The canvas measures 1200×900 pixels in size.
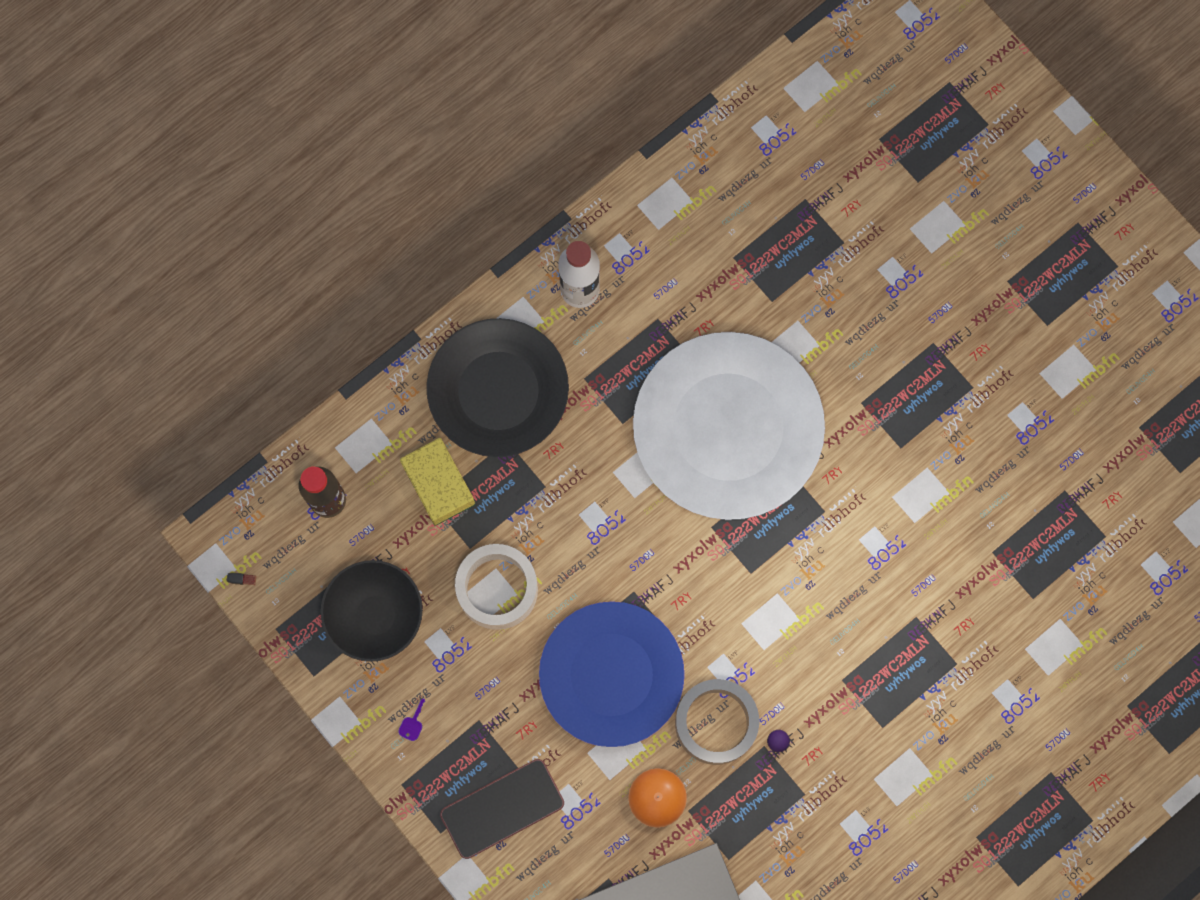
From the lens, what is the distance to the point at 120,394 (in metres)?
3.513

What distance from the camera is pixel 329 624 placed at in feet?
8.846

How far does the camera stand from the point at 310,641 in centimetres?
272.4

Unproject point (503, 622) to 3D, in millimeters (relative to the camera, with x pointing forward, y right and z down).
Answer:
(2681, -118, 211)

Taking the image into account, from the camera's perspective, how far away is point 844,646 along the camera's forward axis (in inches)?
107.18

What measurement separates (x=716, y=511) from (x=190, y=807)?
1.115 m

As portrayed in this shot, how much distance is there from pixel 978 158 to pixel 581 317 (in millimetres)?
557

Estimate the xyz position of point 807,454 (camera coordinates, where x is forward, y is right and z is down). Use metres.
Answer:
(2.757, 0.261, 0.006)

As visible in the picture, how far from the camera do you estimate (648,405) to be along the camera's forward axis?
2.770 m

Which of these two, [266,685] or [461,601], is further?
[266,685]

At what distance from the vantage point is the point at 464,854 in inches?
104.91

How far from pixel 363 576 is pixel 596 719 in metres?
0.338

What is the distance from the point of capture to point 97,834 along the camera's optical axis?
11.078 ft

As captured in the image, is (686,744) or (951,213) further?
(951,213)

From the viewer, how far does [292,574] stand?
2741 mm

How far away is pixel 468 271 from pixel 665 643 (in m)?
1.037

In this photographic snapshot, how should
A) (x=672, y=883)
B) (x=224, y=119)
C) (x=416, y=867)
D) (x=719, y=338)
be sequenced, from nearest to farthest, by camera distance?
(x=672, y=883), (x=719, y=338), (x=416, y=867), (x=224, y=119)
